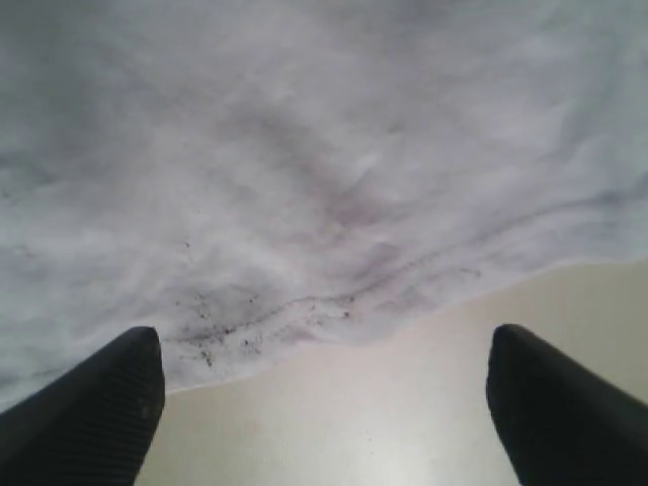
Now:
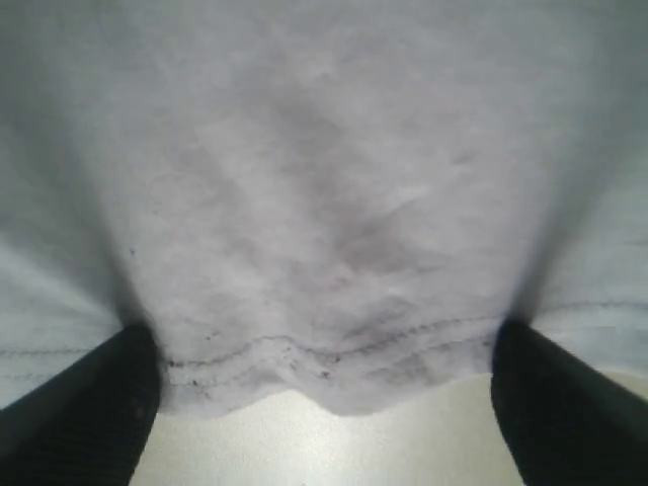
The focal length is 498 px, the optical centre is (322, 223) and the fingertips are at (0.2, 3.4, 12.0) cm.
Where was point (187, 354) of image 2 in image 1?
[237, 318]
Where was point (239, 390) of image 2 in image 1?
[281, 346]
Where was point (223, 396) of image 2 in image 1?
[270, 351]
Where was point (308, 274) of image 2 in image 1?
[312, 240]
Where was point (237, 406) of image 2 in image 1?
[282, 360]
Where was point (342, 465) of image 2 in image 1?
[378, 387]
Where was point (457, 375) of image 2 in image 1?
[447, 299]
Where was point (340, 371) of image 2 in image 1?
[356, 309]
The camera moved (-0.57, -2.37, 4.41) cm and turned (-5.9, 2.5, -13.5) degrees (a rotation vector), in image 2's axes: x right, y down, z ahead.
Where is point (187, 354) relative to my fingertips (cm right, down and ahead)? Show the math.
In image 1: (237, 318)
Lens distortion: small
Corrected for the turn = (237, 318) rotated by (5.9, -2.5, 13.5) degrees = (202, 242)
Disparity in y = 242 - 354 = -112 px
Pixels from centre = 242 - 223 = 19 px
Depth = (focal length * move down - pixels from centre * move ahead) / disparity = (498 * (-2.37) - 19 * 4.41) / (-112) = (-1180.26 - 83.79) / (-112) = -1264.05 / (-112) = 11.3 cm
Right of the camera = (x - centre x) * depth / focal length = (187 - 322) * 11.3 / 498 = -3.1 cm
Down from the camera = (y - centre y) * depth / focal length = (354 - 223) * 11.3 / 498 = 3.0 cm
From the fingertips = (right, down, depth) - fingertips = (-3.1, 3.0, 11.3) - (0.2, 3.4, 12.0) = (-3.3, -0.4, -0.7) cm
Would the fingertips close on that exact spot? maybe
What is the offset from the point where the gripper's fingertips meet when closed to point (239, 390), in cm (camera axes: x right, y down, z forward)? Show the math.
In image 1: (281, 346)
Lens distortion: small
Corrected for the turn = (281, 346) rotated by (5.9, -2.5, 13.5) degrees = (239, 279)
Disparity in y = 279 - 390 = -111 px
Pixels from centre = 279 - 223 = 56 px
Depth = (focal length * move down - pixels from centre * move ahead) / disparity = (498 * (-2.37) - 56 * 4.41) / (-111) = (-1180.26 - 246.96) / (-111) = -1427.22 / (-111) = 12.9 cm
Right of the camera = (x - centre x) * depth / focal length = (239 - 322) * 12.9 / 498 = -2.1 cm
Down from the camera = (y - centre y) * depth / focal length = (390 - 223) * 12.9 / 498 = 4.3 cm
From the fingertips = (right, down, depth) - fingertips = (-2.1, 4.3, 12.9) - (0.2, 3.4, 12.0) = (-2.3, 0.9, 0.9) cm
Would the fingertips close on that exact spot? maybe
